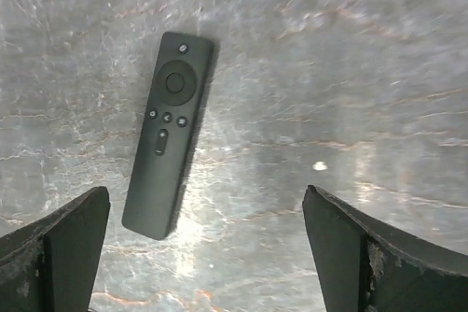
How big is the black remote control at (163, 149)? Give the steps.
Physical span ≈ 14.8 cm
Edge pixels: (145, 235), (189, 36)
Span in the image = sqrt((189 - 145)^2 + (235 - 36)^2) = 204 px
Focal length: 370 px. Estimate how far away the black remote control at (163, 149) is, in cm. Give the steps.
Depth = focal length * physical span / span in the image = 370 * 14.8 / 204 = 26.8 cm
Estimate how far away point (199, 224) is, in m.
0.276
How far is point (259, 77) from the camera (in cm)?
25.6
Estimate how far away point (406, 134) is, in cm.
23.5
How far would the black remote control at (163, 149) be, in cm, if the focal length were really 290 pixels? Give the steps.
Depth = focal length * physical span / span in the image = 290 * 14.8 / 204 = 21.0 cm
